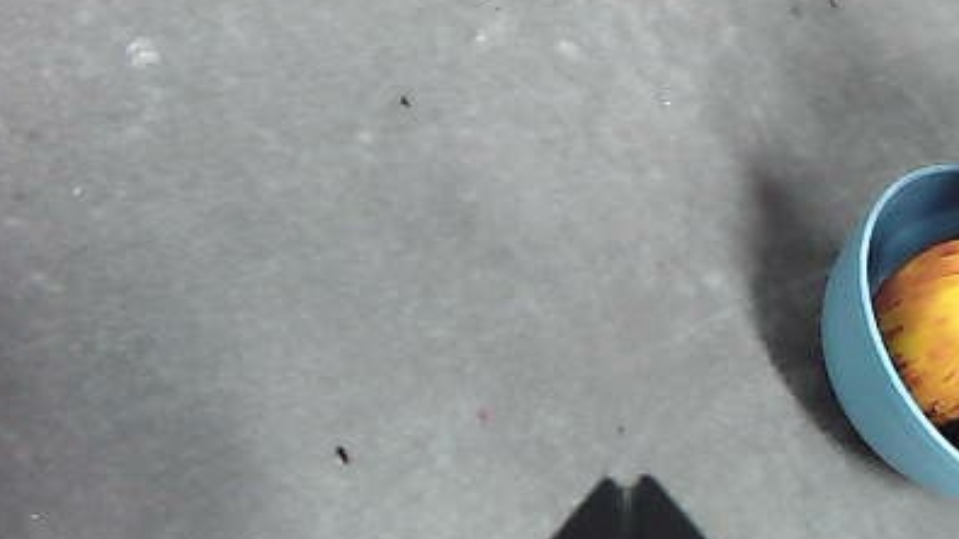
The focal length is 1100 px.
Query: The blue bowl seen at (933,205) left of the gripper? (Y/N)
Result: N
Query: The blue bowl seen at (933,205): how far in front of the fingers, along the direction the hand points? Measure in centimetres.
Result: Approx. 27.3 centimetres
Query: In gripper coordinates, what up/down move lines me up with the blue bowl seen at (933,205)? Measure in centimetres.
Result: Down by 5.6 centimetres
